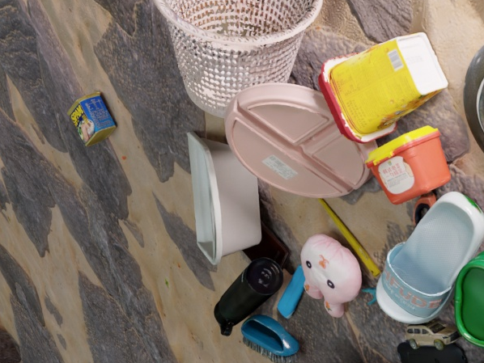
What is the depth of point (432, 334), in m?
1.060
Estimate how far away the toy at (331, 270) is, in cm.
120.5
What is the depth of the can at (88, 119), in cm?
161.5
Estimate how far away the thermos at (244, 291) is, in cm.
136.9
